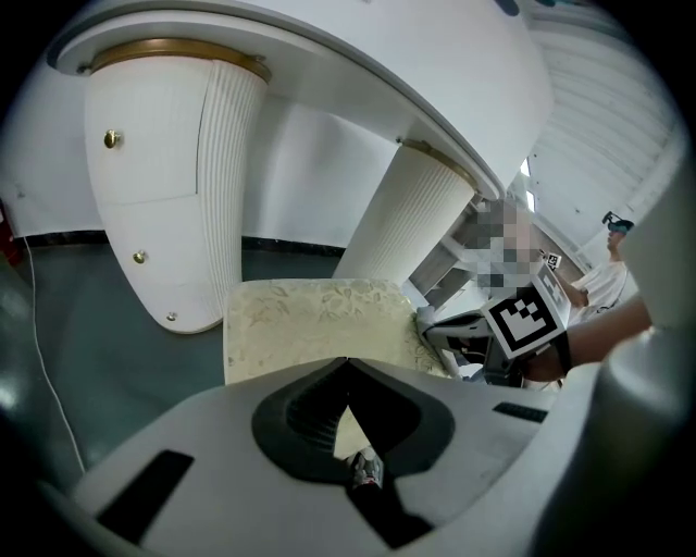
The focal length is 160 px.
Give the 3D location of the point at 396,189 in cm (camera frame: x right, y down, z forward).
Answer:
(14.8, -26.6, 43.8)

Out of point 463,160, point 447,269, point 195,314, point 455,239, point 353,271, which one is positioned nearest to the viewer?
point 463,160

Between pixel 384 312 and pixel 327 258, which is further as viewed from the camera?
pixel 327 258

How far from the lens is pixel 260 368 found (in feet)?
0.484

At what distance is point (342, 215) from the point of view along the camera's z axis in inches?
35.34

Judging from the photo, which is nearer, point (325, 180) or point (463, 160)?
point (463, 160)

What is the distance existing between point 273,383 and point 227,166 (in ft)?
1.262

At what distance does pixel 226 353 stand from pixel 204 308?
384 mm

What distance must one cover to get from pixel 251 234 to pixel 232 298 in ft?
2.322

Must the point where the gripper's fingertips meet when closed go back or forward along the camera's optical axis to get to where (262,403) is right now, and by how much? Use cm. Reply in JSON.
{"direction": "back", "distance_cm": 5.4}

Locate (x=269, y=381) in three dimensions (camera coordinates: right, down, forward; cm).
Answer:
(-4.1, 5.5, 7.6)

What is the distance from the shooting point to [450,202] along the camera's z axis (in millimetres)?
402

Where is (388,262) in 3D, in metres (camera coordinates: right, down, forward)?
(0.148, -0.060, 0.561)

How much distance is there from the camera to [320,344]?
0.193 meters

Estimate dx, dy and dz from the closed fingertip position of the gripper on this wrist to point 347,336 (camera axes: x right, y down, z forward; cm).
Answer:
(-0.6, 2.4, 10.6)

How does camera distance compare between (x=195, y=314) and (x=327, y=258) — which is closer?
(x=195, y=314)

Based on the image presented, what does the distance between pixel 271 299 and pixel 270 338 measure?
2.22 inches

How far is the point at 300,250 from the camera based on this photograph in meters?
0.965

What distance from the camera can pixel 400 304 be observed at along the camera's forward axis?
0.317 metres

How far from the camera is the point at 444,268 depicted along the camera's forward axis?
100.8 cm

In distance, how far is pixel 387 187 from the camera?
462mm

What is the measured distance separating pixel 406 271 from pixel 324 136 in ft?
2.153

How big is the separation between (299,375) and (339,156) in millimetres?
840

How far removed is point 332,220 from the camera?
2.945ft

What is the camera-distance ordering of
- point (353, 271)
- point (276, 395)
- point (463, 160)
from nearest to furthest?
point (276, 395) < point (463, 160) < point (353, 271)

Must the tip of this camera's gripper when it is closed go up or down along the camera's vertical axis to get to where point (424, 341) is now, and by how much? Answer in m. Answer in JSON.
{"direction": "down", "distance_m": 0.051}

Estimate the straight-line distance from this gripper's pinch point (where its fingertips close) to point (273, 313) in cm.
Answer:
13.2
